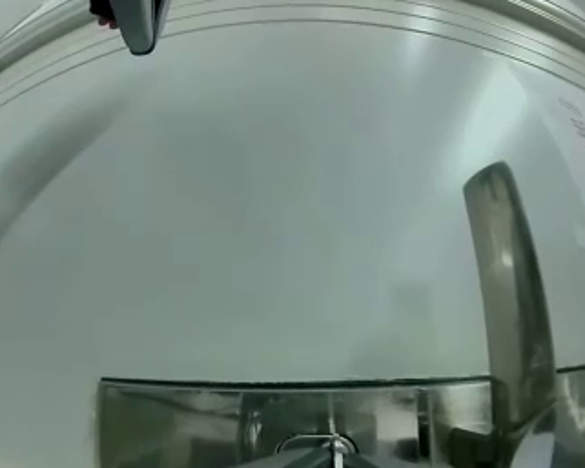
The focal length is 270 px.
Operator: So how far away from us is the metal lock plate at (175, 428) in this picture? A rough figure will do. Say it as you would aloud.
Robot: twelve centimetres
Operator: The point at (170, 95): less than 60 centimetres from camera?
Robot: yes
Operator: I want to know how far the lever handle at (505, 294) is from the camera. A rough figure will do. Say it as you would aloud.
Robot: eight centimetres
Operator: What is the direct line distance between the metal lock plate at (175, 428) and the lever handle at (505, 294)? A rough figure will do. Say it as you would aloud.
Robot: seventeen centimetres
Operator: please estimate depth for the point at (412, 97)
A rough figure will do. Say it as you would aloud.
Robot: twenty-five centimetres
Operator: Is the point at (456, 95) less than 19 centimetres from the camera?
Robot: no
